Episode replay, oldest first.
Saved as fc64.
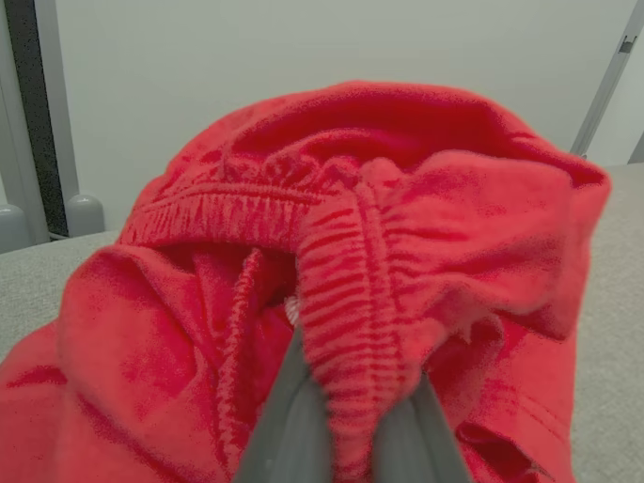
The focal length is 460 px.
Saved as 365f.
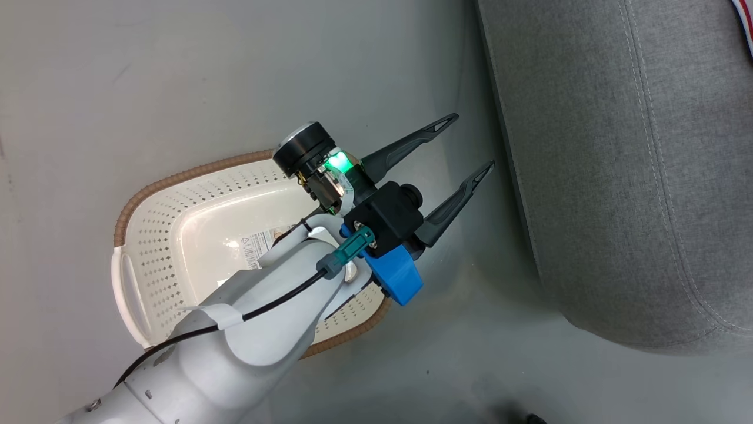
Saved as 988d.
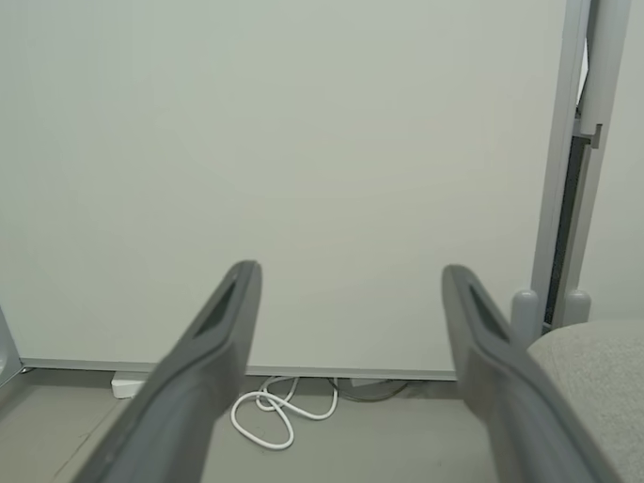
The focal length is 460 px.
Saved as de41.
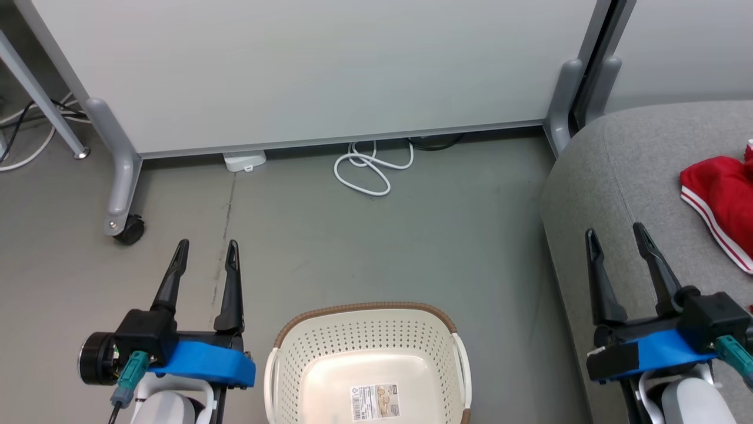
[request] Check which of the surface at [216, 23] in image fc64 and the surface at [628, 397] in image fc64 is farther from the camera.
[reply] The surface at [216, 23] in image fc64
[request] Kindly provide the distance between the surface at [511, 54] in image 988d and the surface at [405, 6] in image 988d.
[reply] 0.152 m
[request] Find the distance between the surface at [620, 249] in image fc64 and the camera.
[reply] 0.359 m
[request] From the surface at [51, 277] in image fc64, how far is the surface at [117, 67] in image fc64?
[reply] 0.322 m
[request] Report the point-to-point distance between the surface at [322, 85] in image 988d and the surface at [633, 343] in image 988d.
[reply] 0.487 m
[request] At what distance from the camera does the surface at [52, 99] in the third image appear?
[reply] 0.708 m
